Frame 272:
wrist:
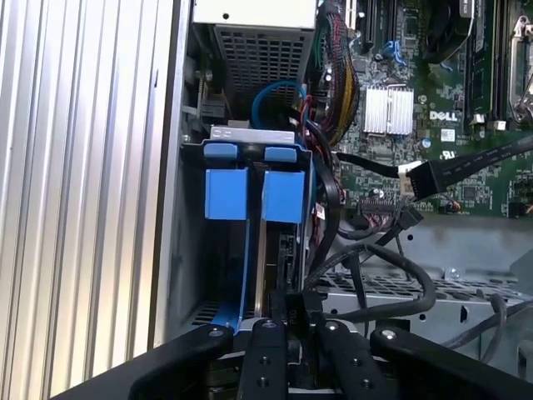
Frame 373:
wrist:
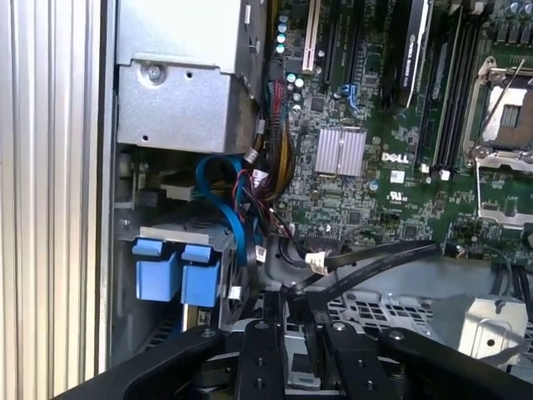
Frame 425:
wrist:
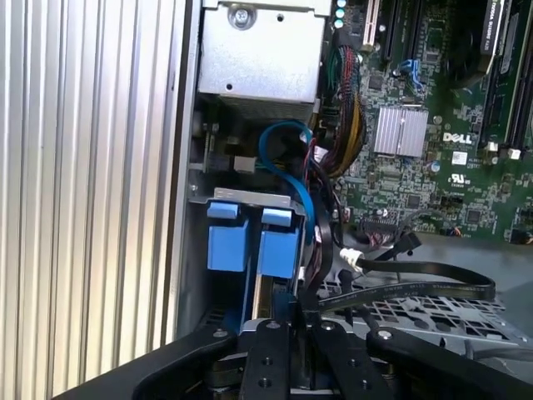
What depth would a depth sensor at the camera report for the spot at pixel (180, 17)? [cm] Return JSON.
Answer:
{"result_cm": 33}
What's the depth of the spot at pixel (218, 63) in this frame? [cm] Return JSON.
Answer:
{"result_cm": 17}
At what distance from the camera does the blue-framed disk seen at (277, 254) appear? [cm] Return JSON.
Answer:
{"result_cm": 19}
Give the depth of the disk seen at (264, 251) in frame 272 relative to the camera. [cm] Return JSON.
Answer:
{"result_cm": 18}
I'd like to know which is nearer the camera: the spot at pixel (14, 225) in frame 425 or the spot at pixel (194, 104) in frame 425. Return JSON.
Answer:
{"result": "spot at pixel (194, 104) in frame 425"}
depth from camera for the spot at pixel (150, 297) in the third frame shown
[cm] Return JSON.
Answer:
{"result_cm": 37}
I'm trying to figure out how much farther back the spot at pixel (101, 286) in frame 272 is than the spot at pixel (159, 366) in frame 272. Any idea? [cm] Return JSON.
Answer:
{"result_cm": 23}
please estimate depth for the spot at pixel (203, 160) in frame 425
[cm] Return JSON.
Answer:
{"result_cm": 20}
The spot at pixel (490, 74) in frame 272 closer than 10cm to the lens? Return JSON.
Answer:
{"result": false}
